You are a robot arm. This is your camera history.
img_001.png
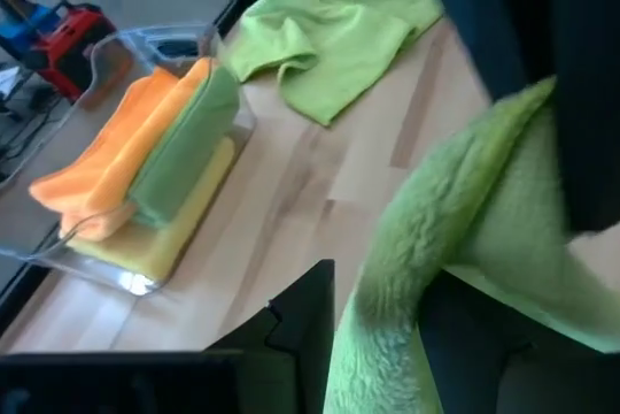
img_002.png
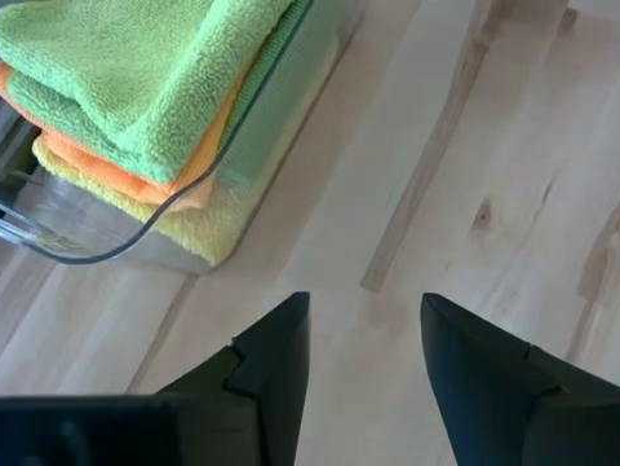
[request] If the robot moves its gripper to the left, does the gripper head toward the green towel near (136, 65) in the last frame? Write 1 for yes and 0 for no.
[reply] 1
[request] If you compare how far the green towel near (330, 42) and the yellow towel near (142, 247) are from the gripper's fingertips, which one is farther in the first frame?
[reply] The green towel.
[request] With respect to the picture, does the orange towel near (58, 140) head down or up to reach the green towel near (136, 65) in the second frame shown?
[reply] Up.
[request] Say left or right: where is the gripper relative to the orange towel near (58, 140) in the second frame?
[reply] Right.
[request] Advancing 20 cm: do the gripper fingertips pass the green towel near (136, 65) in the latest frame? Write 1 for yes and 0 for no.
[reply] 1
